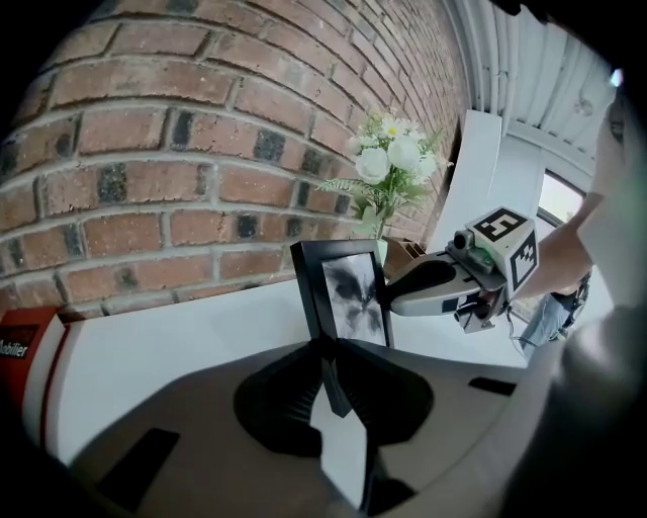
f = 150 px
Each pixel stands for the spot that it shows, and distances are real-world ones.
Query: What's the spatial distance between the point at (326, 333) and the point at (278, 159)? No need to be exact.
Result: About 23 centimetres apart.
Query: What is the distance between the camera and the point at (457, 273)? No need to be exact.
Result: It's about 15 centimetres away.
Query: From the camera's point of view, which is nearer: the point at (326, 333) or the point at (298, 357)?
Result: Looks like the point at (298, 357).
